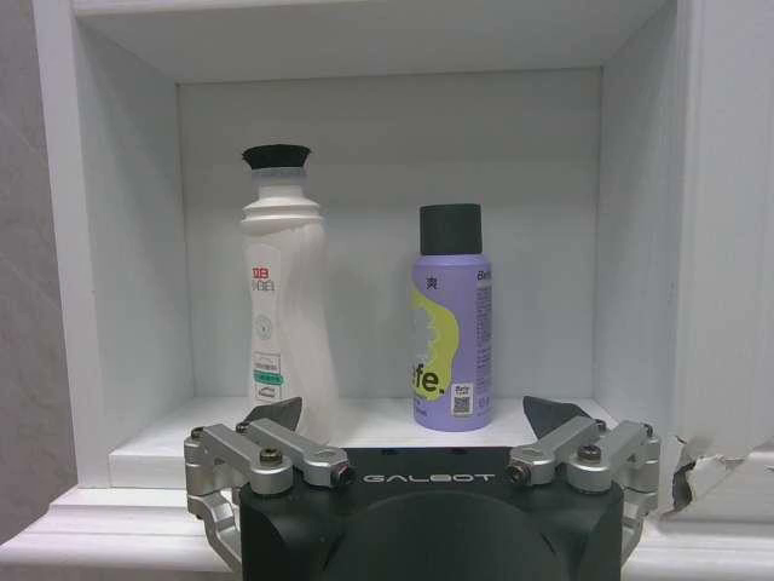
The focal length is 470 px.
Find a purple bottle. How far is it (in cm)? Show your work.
Pixel: (452, 272)
Endpoints: (450, 430), (452, 205)
Apparent span = √((452 − 450)² + (430 − 205)²) = 225 px
Real span ≈ 11.9 cm
Distance = focal length × real span / apparent span = 470 × 11.9 / 225 = 24.9 cm
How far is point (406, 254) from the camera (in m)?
0.301
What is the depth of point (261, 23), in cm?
22.5
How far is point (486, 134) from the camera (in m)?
0.290
